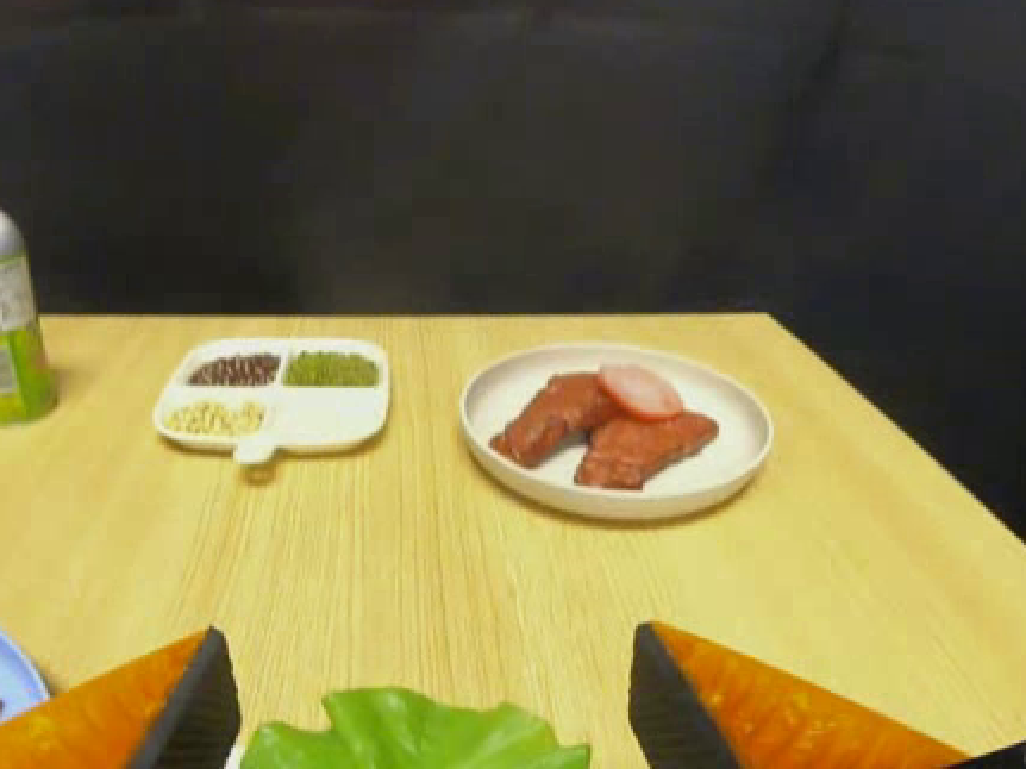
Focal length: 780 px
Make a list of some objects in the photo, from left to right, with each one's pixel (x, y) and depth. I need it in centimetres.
1. white divided dish: [296, 420], 50.3 cm
2. white divided dish: [503, 389], 54.9 cm

